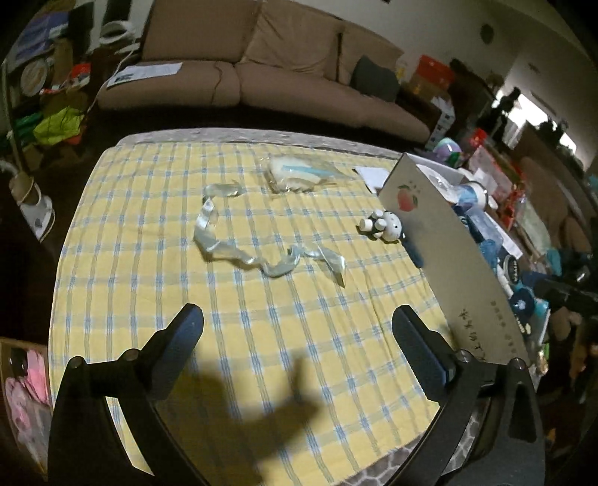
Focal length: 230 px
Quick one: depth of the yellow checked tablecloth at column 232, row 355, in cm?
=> That's 18.5 centimetres.
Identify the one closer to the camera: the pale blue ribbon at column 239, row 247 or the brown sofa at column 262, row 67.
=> The pale blue ribbon is closer.
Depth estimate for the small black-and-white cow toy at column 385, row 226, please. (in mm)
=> The camera is 326 millimetres from the small black-and-white cow toy at column 385, row 226.
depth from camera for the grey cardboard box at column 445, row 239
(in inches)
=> That's 11.4 inches.
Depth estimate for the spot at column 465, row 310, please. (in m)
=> Maybe 0.254 metres.
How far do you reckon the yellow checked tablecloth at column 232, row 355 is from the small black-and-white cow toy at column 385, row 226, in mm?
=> Around 267 millimetres, point to point.
